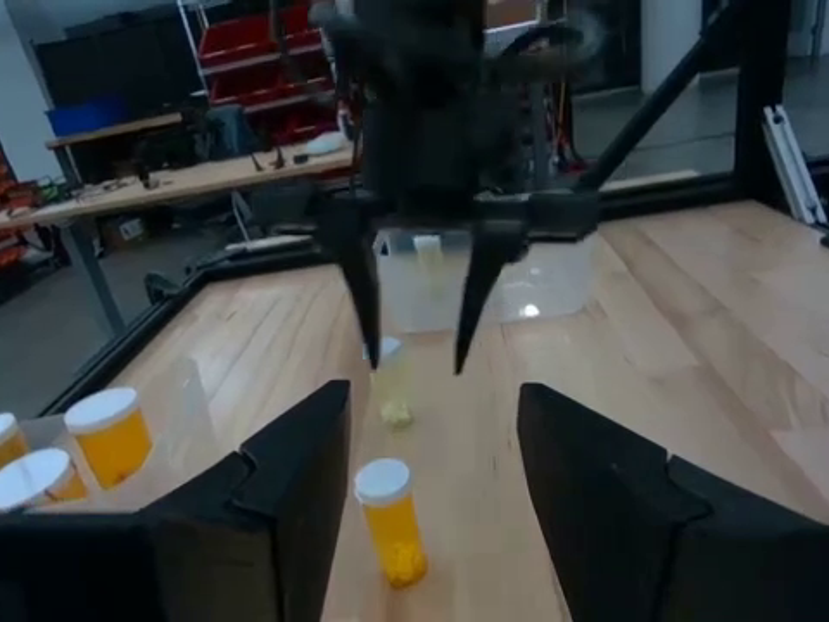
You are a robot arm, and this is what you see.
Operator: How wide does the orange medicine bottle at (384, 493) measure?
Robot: 23 mm
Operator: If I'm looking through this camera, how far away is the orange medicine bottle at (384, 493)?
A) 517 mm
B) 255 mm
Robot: B
